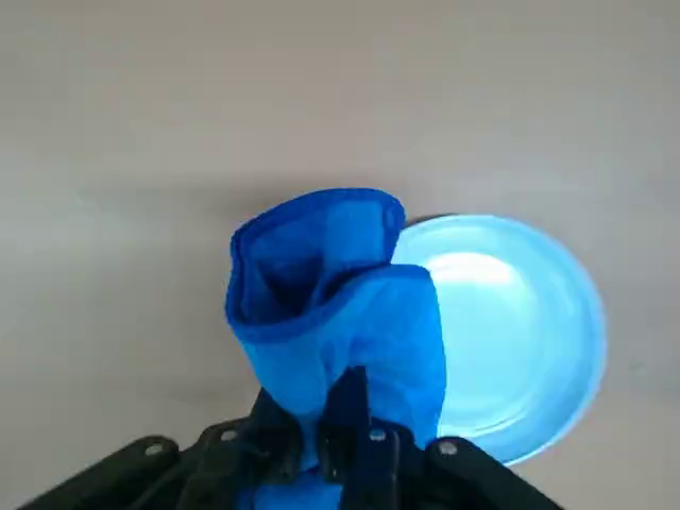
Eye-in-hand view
what depth is the plate @ x=522, y=328 at
(in cm) Answer in JSON.
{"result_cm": 31.1}
Now determine: the point at x=390, y=439 or the point at x=663, y=240, which is farther from the camera? Answer in JSON.
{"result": "point at x=663, y=240"}
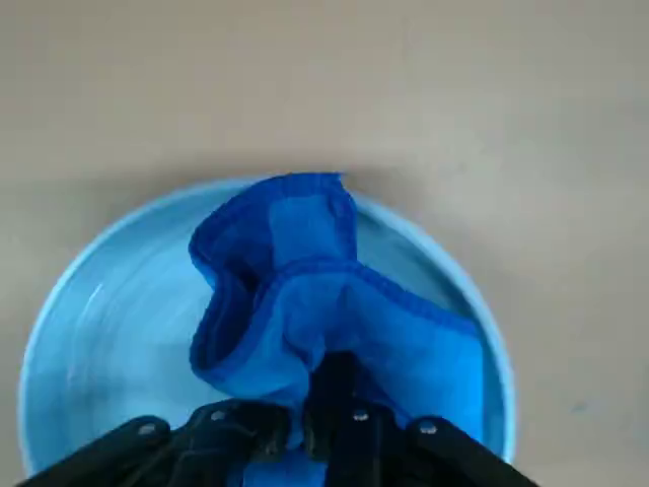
what depth is the plastic plate @ x=101, y=335 at
(in cm) Answer in JSON.
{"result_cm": 16.7}
